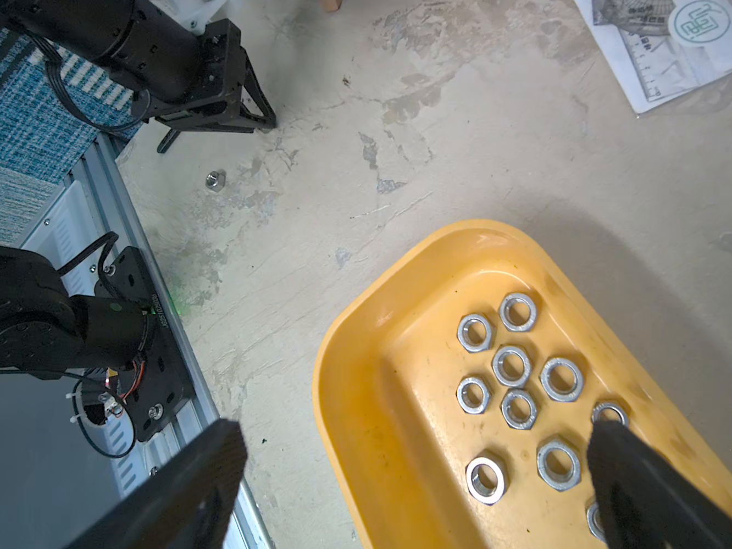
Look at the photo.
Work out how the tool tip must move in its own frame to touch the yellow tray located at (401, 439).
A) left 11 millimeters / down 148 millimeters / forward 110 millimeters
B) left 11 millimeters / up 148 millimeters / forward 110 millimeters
A)
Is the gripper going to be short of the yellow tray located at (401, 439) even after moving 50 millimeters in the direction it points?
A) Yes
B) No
A)
